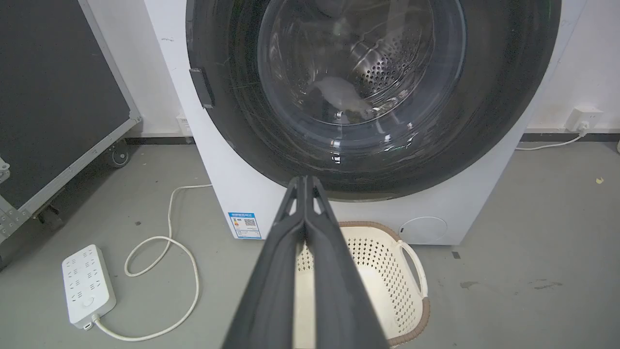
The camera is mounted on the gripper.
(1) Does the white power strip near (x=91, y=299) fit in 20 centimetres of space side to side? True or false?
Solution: true
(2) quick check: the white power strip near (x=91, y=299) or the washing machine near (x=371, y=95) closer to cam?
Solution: the washing machine
